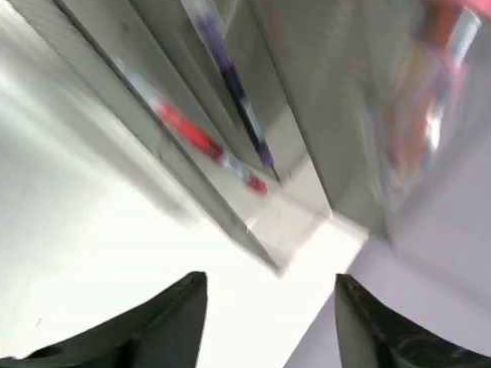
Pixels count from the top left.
1. Compute the distance from the fingertips to the thin dark pen at (233,88).
11.7 cm in a straight line.
2. Compute the distance from the fingertips to the thin red pen at (206,145).
10.3 cm in a straight line.
